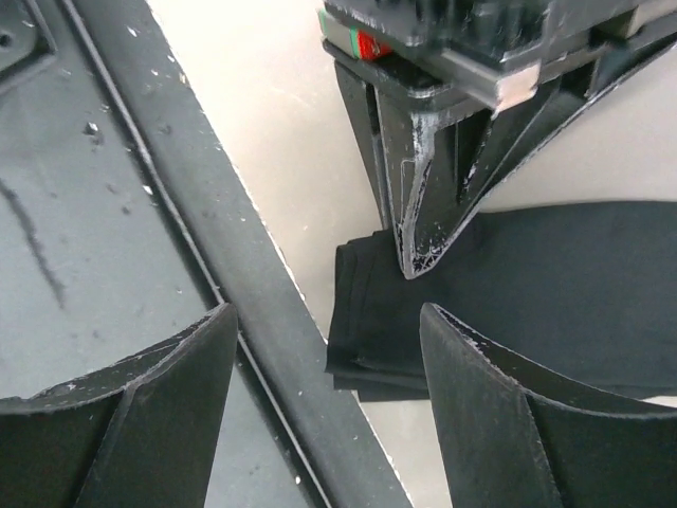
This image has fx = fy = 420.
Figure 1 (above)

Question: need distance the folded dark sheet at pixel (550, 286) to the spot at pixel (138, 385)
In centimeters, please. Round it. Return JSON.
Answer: {"value_cm": 17}

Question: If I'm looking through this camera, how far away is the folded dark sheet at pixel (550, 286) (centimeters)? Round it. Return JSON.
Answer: {"value_cm": 18}

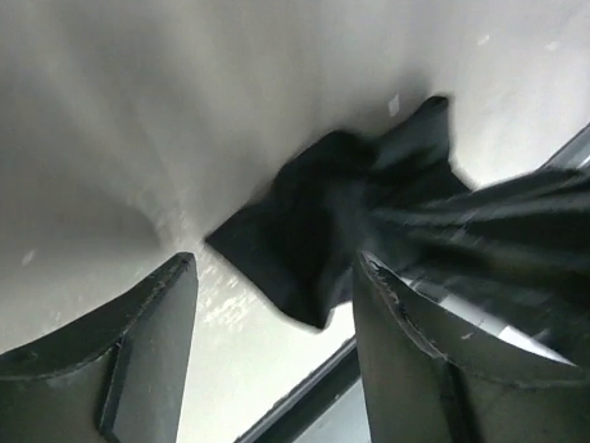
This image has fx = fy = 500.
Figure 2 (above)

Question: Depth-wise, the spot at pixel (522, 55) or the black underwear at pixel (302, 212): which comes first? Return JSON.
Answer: {"value": "black underwear at pixel (302, 212)"}

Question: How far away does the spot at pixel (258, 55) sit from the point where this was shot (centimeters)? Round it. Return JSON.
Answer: {"value_cm": 14}

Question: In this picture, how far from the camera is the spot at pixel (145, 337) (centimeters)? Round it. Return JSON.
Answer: {"value_cm": 9}

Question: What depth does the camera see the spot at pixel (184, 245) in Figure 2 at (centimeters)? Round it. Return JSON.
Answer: {"value_cm": 15}

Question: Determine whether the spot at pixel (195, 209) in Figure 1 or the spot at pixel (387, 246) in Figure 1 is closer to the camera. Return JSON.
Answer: {"value": "spot at pixel (387, 246) in Figure 1"}

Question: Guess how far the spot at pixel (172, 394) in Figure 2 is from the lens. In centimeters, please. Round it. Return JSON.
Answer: {"value_cm": 12}

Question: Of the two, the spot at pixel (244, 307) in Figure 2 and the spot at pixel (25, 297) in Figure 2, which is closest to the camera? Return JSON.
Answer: {"value": "spot at pixel (25, 297) in Figure 2"}

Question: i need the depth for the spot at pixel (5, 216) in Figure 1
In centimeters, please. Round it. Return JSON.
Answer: {"value_cm": 19}

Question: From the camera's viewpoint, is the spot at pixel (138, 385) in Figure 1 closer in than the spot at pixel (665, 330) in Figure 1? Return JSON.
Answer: {"value": true}

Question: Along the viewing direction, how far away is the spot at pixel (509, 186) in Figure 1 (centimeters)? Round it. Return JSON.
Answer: {"value_cm": 18}

